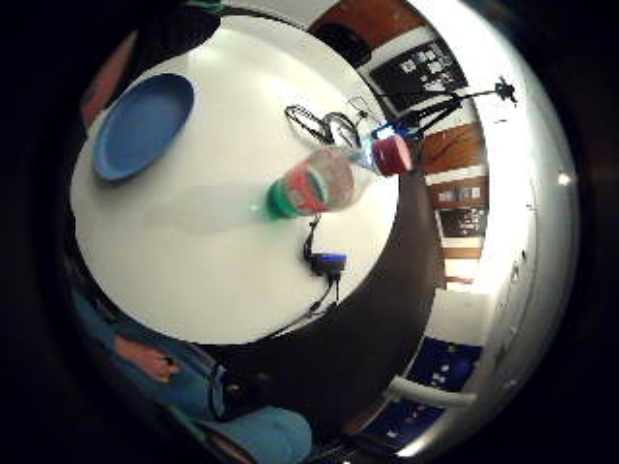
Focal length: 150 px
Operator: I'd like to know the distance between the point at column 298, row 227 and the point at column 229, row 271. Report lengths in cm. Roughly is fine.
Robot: Approx. 15 cm
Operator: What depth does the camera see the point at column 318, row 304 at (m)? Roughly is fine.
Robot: Approx. 0.29 m
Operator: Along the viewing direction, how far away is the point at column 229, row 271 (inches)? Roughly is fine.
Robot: Approx. 8 in
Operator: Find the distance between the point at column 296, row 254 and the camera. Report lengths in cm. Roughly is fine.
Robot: Approx. 28 cm
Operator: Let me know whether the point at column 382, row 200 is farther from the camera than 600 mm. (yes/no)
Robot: No
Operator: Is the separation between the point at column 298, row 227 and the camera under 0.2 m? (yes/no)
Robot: No
